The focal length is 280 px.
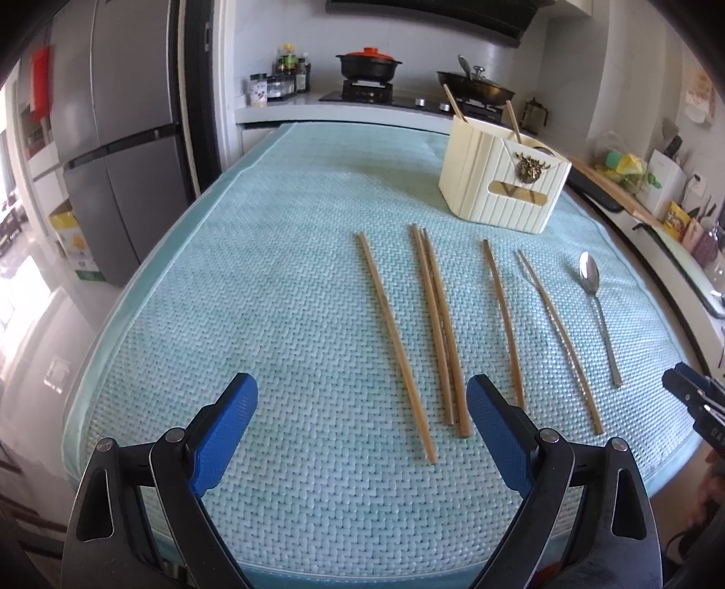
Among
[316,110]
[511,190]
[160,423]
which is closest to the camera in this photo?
[160,423]

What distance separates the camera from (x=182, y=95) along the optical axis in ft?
1.76

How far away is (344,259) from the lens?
0.882ft

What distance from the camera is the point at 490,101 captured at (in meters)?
0.77

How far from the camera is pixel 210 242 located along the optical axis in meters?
0.28

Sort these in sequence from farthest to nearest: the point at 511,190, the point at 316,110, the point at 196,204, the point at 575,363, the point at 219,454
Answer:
the point at 316,110 → the point at 196,204 → the point at 511,190 → the point at 575,363 → the point at 219,454

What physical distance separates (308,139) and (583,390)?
666mm

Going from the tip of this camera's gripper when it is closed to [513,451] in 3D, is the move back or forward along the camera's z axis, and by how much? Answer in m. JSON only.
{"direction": "back", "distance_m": 0.063}

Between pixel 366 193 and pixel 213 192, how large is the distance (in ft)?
0.76

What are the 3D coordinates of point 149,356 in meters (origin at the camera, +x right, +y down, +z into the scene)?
(-0.164, 0.044, 0.170)

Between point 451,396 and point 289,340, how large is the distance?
120mm

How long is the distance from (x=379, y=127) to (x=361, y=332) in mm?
693

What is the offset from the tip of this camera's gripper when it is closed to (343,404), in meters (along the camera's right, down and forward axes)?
(-0.010, 0.032, 0.038)

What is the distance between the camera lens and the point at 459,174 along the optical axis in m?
0.33

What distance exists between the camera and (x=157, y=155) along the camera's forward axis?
66.8cm

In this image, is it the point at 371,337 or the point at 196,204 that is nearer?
the point at 371,337

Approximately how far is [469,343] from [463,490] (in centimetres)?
11.5

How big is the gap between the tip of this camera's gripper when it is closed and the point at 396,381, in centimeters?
6.1

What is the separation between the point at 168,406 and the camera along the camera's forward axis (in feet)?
0.49

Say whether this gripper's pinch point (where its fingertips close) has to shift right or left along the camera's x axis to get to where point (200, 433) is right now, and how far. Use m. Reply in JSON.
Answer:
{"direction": "left", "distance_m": 0.049}

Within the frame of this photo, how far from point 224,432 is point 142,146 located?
106.2 cm

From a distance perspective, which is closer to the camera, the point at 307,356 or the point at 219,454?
the point at 219,454

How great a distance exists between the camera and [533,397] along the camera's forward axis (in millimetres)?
174

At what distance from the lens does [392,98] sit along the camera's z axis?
90.0cm

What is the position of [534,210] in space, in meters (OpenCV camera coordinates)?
(0.243, -0.125, 0.321)

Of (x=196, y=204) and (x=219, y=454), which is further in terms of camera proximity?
(x=196, y=204)

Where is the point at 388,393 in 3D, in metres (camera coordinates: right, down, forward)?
(0.019, 0.061, 0.176)
